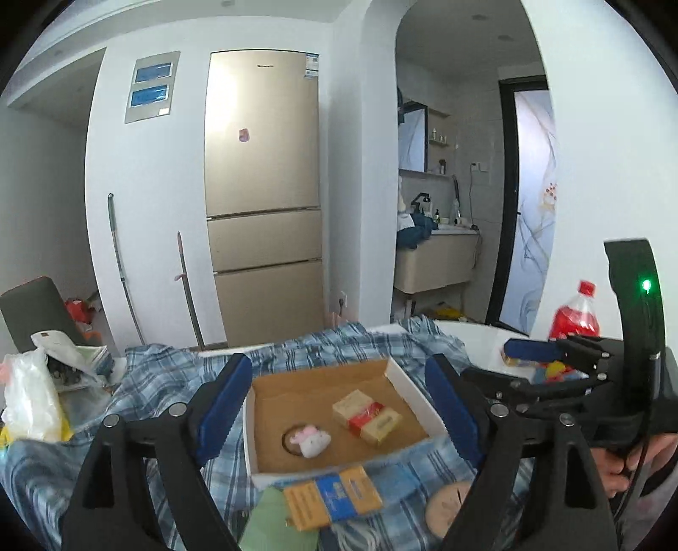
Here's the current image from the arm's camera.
For the refrigerator at (263, 204) versus the yellow-and-blue tissue pack at (333, 496), closer to the camera is the yellow-and-blue tissue pack.
From the camera, the shallow cardboard box at (404, 382) is more distant than the yellow-and-red tissue pack at (366, 416) by 6 cm.
The distance between the lens and the blue plaid cloth at (170, 369) is 39 cm.
